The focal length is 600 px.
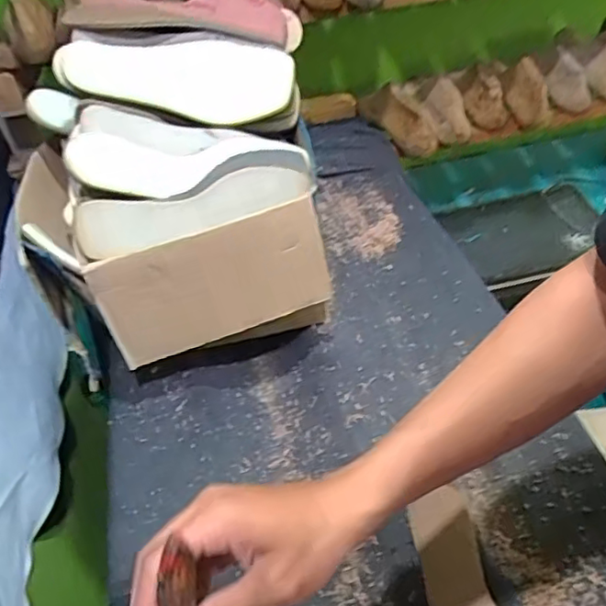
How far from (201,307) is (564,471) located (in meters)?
0.385

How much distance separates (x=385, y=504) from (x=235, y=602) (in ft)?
0.345

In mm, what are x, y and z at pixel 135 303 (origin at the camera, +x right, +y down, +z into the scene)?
(-163, 2, 591)

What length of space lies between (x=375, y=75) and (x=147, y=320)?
960 mm

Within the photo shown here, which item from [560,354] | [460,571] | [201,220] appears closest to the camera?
[560,354]

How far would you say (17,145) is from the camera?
1.001 metres

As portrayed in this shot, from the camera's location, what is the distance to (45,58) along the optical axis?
32.24 inches

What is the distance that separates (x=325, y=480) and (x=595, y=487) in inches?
12.07

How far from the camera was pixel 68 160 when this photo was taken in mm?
567

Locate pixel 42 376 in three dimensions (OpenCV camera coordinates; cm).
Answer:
(-40.3, 11.6, 93.1)

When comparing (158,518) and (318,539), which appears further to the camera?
(158,518)

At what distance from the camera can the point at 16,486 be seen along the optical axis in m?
0.809

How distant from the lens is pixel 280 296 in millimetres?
644

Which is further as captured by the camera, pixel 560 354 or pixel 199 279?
pixel 199 279

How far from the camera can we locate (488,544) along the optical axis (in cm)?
50.5

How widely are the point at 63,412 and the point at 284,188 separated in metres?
0.602

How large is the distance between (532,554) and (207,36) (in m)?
0.631

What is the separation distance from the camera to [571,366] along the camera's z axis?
0.387 meters

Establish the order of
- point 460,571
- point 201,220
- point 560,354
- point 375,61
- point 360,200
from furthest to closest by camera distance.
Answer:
point 375,61, point 360,200, point 201,220, point 460,571, point 560,354

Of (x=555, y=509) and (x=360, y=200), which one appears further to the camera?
(x=360, y=200)

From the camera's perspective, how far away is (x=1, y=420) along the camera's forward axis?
0.793 metres

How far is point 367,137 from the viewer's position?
1.077 meters

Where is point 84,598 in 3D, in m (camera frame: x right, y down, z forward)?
(-0.352, 0.476, 0.928)
